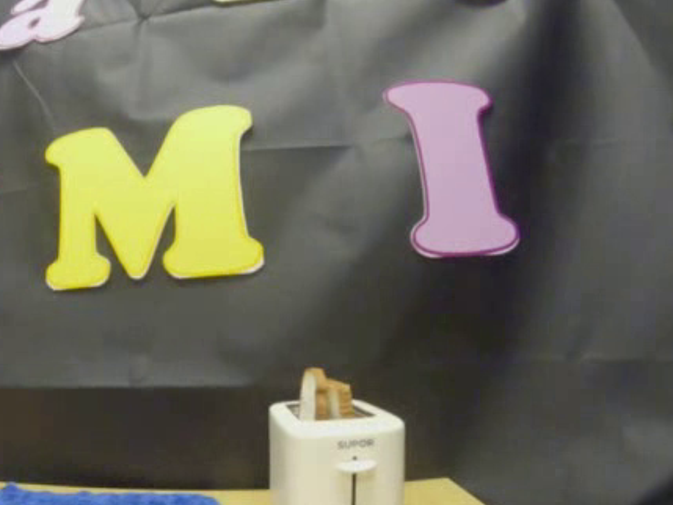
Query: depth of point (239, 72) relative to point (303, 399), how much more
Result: 23.6 cm.
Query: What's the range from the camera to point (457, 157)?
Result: 74.4 cm.
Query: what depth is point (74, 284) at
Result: 69.8 cm.
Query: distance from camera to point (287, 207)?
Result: 75.3 cm.
